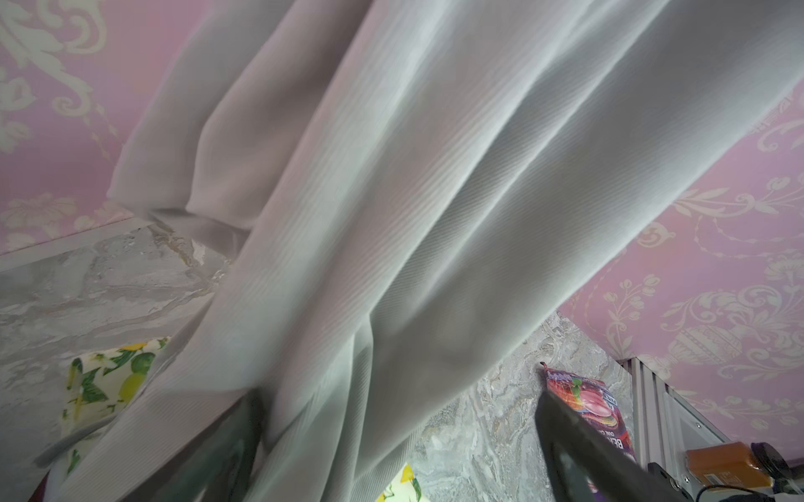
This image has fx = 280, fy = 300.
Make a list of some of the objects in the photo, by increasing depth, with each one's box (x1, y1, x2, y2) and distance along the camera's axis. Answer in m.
- lemon print fabric: [60, 338, 168, 474], 0.214 m
- pink snack bag: [541, 362, 636, 500], 0.433 m

